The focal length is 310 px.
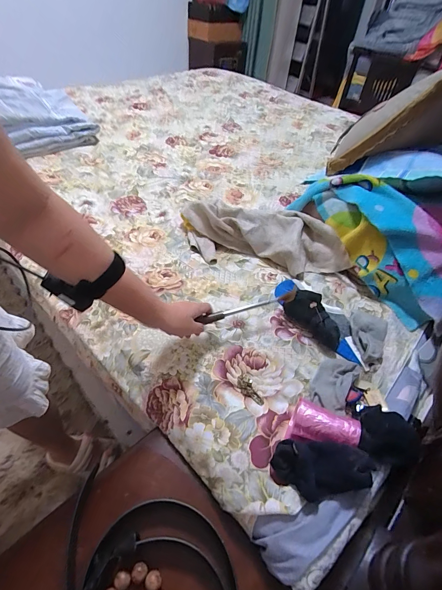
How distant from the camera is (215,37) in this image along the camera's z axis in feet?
7.209

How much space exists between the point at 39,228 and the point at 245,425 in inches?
14.78

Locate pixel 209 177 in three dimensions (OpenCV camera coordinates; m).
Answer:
(-0.040, -0.391, 1.023)

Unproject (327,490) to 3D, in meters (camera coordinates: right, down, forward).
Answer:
(0.136, 0.248, 0.391)

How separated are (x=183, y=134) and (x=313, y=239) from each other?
0.811 metres

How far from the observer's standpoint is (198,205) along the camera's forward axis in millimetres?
758

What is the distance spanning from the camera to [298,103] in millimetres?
1547

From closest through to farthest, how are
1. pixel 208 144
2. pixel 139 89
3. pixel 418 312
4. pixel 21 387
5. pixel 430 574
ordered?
pixel 430 574 < pixel 21 387 < pixel 418 312 < pixel 208 144 < pixel 139 89

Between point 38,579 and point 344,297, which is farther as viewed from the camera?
point 344,297

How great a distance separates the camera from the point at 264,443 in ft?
1.454

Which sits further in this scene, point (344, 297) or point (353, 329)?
point (344, 297)

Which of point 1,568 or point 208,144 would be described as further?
point 208,144

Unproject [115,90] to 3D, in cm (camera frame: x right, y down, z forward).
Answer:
(-51.0, -98.3, 148.2)

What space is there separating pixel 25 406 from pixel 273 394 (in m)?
0.458

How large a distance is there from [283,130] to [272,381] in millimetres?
1174

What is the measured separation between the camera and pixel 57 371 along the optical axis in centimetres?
101.6

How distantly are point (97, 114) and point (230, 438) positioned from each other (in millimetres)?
1367

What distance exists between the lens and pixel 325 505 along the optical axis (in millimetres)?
385

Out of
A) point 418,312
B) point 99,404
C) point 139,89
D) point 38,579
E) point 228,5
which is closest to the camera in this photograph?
point 38,579

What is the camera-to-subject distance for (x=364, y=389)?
0.521 metres

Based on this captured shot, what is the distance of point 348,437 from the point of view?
1.385 ft

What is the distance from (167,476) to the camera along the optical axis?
456mm

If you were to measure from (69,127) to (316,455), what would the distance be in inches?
46.28
